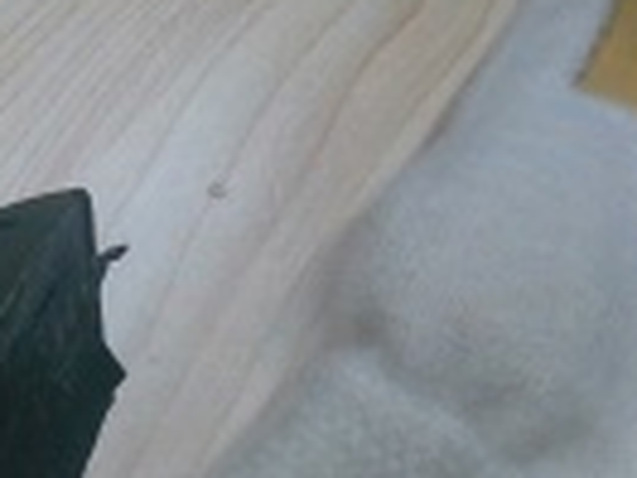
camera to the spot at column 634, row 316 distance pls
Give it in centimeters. 20.2 centimeters.
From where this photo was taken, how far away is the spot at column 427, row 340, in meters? 0.179 meters.
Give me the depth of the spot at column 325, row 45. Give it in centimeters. 24.7 centimeters.
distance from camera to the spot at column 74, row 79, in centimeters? 23.5 centimeters.
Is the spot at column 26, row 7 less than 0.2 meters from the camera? No.
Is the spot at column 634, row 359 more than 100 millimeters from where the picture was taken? Yes.
